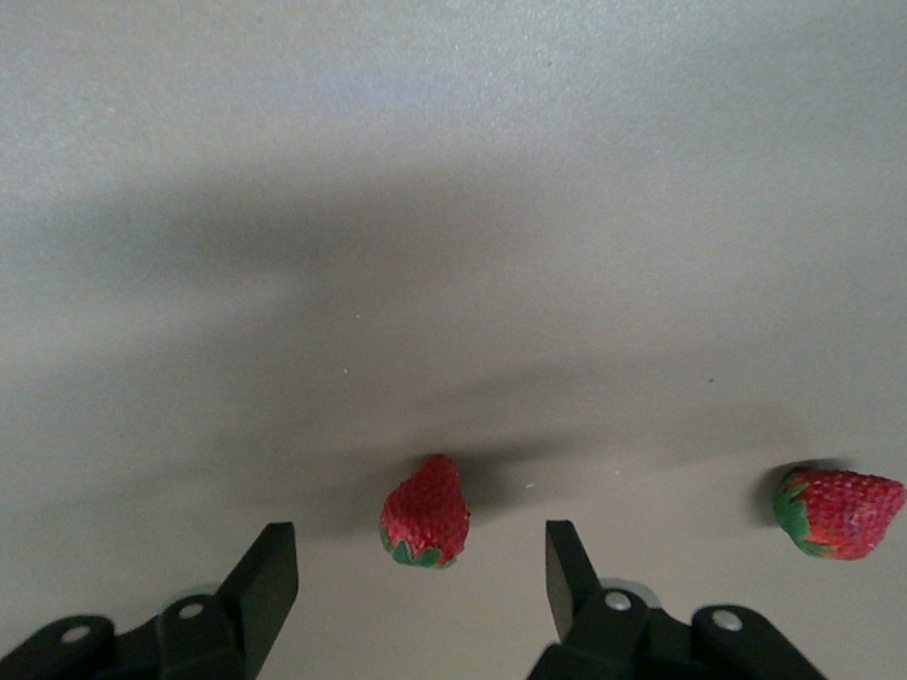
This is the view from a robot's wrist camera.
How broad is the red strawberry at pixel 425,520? 2.8 cm
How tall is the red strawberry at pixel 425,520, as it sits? 3.1 cm
